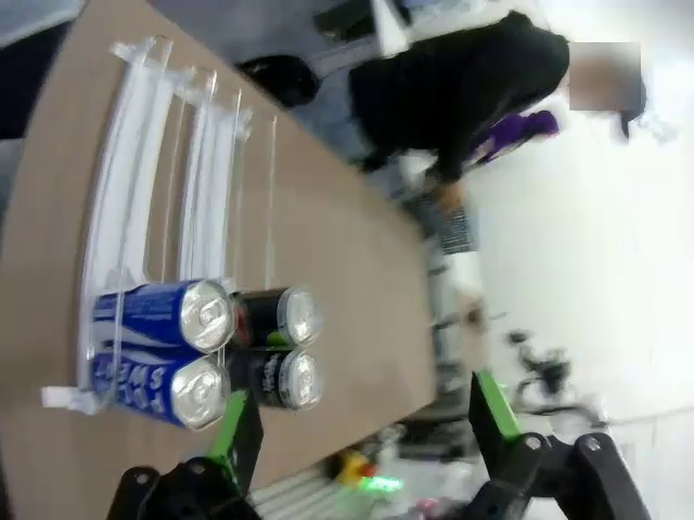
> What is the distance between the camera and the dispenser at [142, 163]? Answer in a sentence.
I'd estimate 14 inches.
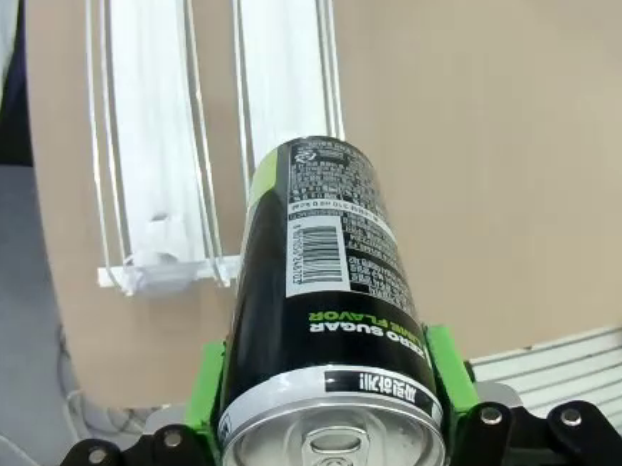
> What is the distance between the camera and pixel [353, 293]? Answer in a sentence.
I'd estimate 5 inches.
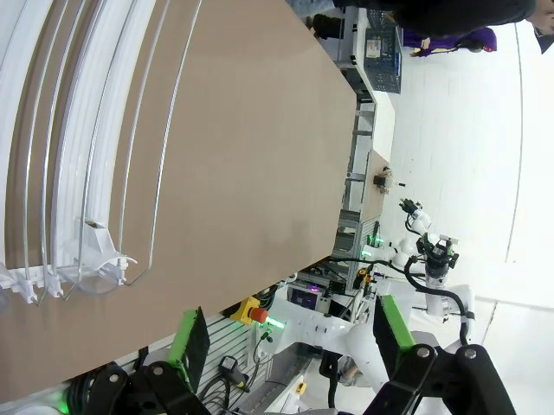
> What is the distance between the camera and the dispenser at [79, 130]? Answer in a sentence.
I'd estimate 9 inches.
